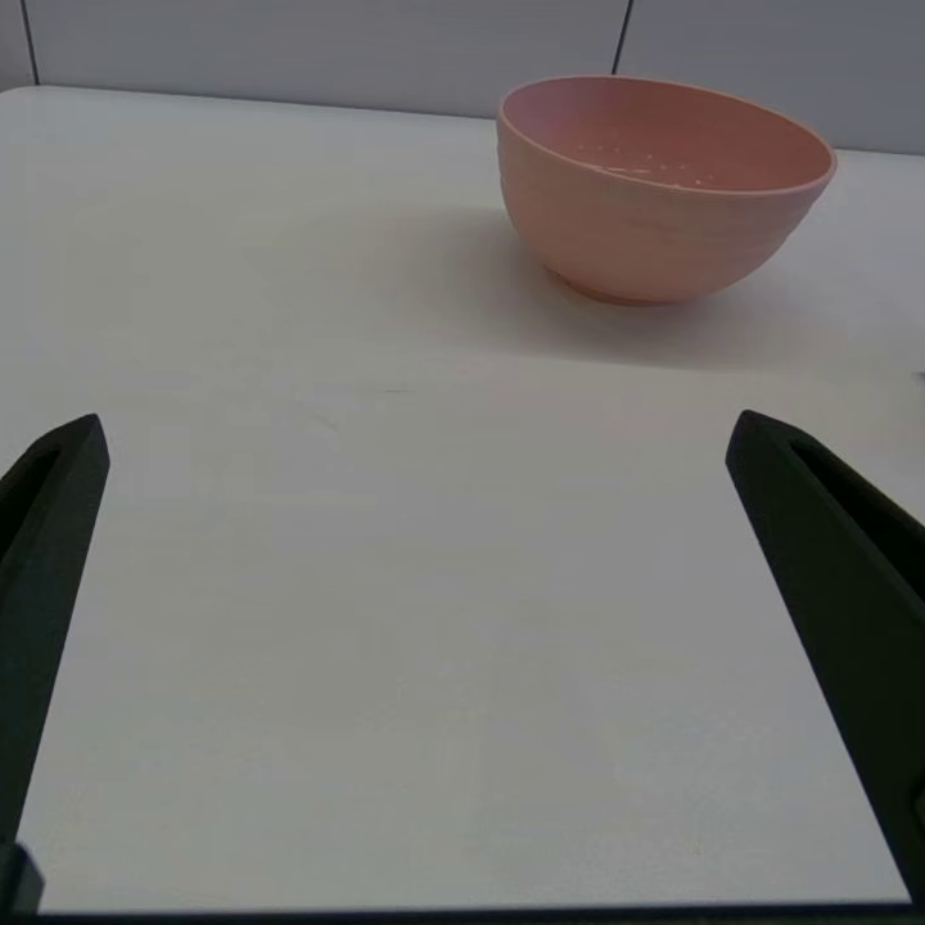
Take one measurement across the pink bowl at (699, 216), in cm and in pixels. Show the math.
Actual size ≈ 12.6 cm
Edge pixels: (502, 189), (822, 189)
Size in the image = 822 − 502 = 320 px
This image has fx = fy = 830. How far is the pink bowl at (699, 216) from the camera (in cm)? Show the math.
Depth = focal length × actual size / size in the image = 830 × 12.6 / 320 = 32.7 cm
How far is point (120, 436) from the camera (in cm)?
30.2
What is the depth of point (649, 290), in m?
0.360
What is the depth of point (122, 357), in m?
0.339
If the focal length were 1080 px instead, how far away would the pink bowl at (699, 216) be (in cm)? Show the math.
Depth = focal length × actual size / size in the image = 1080 × 12.6 / 320 = 42.5 cm
